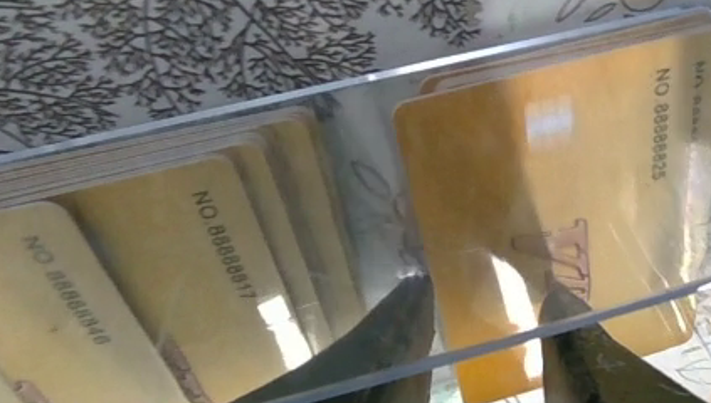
Q1. Give me the range from the camera to the spot at [343, 272]. [centimeters] Digits only.
A1. 13.9

Q2. When you look at this picture and think about how far things are from the camera, which would you say is nearer, the spot at [580, 392] or the spot at [483, 91]?
A2. spot at [580, 392]

Q3. Are the camera and the spot at [190, 309] separated by more than 9 cm?
A3. Yes

Q4. Could you work out the distance between the spot at [616, 274] and the spot at [110, 2]? [centimeters] Digits only.
A4. 10.3

Q5. Which would the camera see as farther away: the spot at [616, 274] or the spot at [110, 2]?
A5. spot at [616, 274]

